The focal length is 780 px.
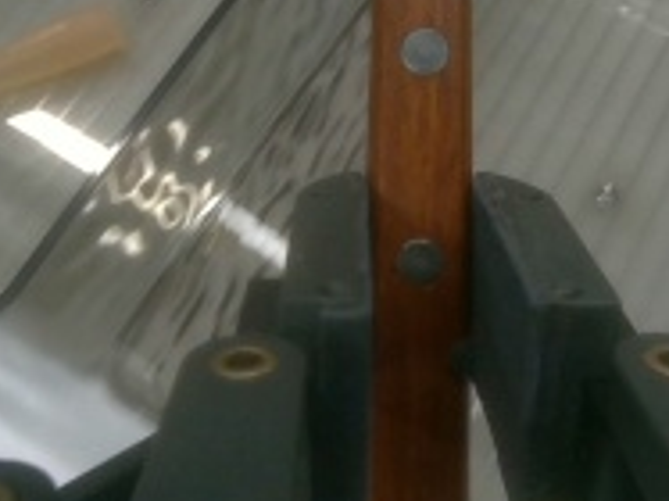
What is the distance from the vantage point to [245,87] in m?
0.23

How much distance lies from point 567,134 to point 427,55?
190 mm

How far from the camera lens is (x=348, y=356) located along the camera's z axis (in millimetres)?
69

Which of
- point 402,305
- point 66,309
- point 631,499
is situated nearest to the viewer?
point 631,499

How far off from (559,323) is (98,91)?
0.790 ft

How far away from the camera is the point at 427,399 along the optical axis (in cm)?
8.8

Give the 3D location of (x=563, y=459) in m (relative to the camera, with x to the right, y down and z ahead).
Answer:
(0.021, 0.019, 0.072)

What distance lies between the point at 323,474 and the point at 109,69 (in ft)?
0.78

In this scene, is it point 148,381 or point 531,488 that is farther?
point 148,381

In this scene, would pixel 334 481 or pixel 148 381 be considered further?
pixel 148 381

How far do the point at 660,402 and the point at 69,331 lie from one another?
0.17m

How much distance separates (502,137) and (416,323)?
184mm

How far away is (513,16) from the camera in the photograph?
27.6cm

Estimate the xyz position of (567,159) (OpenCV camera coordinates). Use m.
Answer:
(0.077, -0.030, 0.256)

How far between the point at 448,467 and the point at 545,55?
21.3 centimetres

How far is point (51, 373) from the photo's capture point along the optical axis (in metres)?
0.24

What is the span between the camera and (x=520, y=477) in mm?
74

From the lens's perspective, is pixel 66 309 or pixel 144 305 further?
pixel 66 309

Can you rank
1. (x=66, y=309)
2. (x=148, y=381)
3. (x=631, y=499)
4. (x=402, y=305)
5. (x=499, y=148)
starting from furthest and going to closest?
(x=499, y=148)
(x=66, y=309)
(x=148, y=381)
(x=402, y=305)
(x=631, y=499)

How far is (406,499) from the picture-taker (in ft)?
0.29

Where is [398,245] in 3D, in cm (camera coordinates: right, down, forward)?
(0.7, -0.1, 8.6)

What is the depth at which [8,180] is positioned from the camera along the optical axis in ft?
0.87

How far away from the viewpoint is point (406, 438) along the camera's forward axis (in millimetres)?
88
